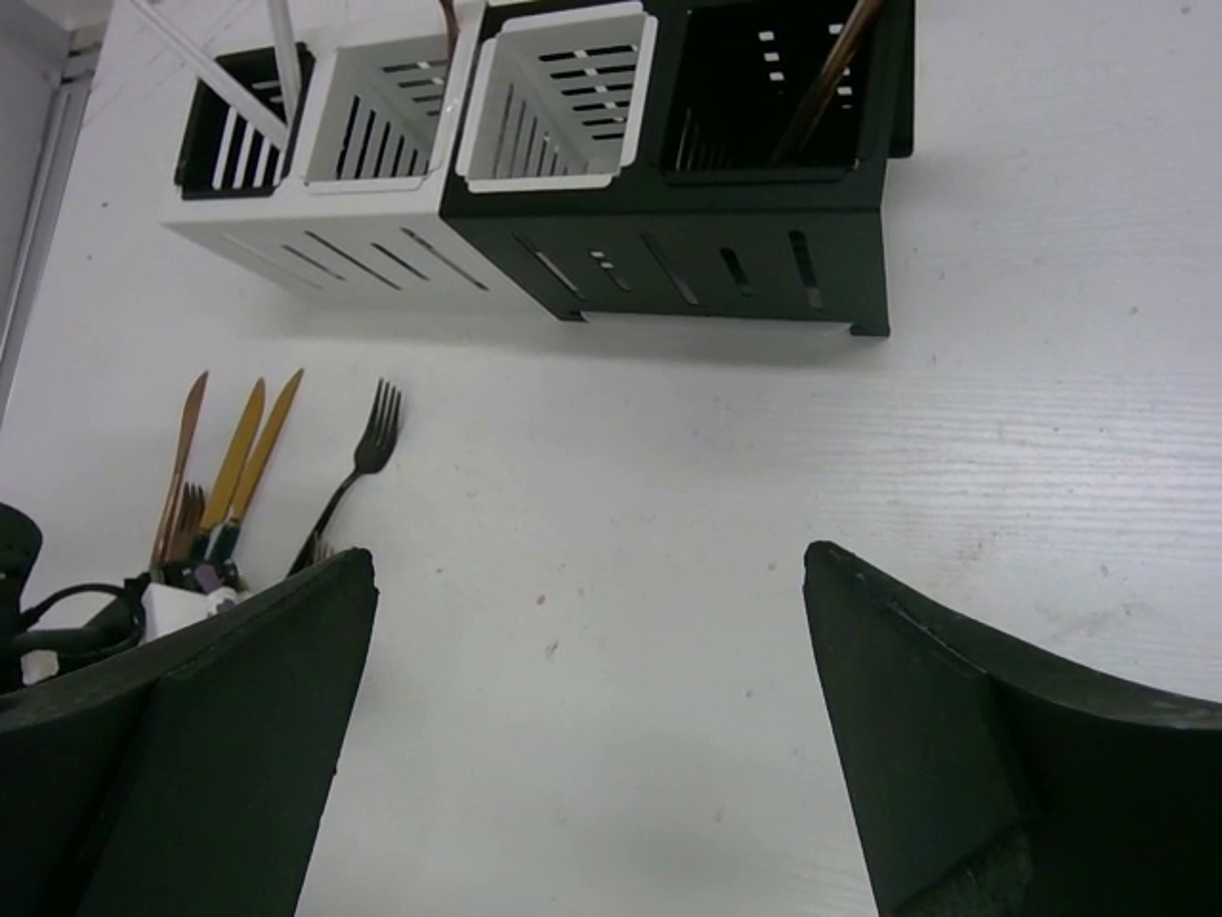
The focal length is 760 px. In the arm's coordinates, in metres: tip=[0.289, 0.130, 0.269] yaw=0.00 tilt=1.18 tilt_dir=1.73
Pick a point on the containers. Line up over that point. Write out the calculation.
Containers: at (743, 268)
Spot straight below the gripper: (790, 627)
Offset right in the image ≈ 0.005 m (measured parallel to the ground, though from here the point appears left of the landing spot)
Offset up in the image ≈ 0.149 m
Image right, in the arm's axes = (cos(yaw), sin(yaw)) = (cos(0.00), sin(0.00)) = (1.000, 0.000)
Image up, in the arm's axes = (-sin(yaw), cos(yaw)) = (0.000, 1.000)
Move = offset right × image right + offset up × image up = 0.005 × (1.000, 0.000) + 0.149 × (0.000, 1.000) = (0.005, 0.149) m
New position = tip + move = (0.289, 0.130) + (0.005, 0.149) = (0.294, 0.279) m
Length of the move = √(0.005² + 0.149²) = 0.149 m
Lined up already (within 0.02 m)? 0.149 ≥ 0.02, so no
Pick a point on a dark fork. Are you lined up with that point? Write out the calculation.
Dark fork: at (363, 449)
Spot straight below the gripper: (790, 627)
Offset right in the image ≈ -0.260 m
Offset up in the image ≈ 0.118 m
Image right, in the arm's axes = (cos(yaw), sin(yaw)) = (cos(0.00), sin(0.00)) = (1.000, 0.000)
Image up, in the arm's axes = (-sin(yaw), cos(yaw)) = (0.000, 1.000)
Move = offset right × image right + offset up × image up = -0.260 × (1.000, 0.000) + 0.118 × (0.000, 1.000) = (-0.260, 0.118) m
New position = tip + move = (0.289, 0.130) + (-0.260, 0.118) = (0.029, 0.248) m
Length of the move = √((-0.260)² + 0.118²) = 0.286 m
Lined up (within 0.02 m)? 0.286 ≥ 0.02, so no
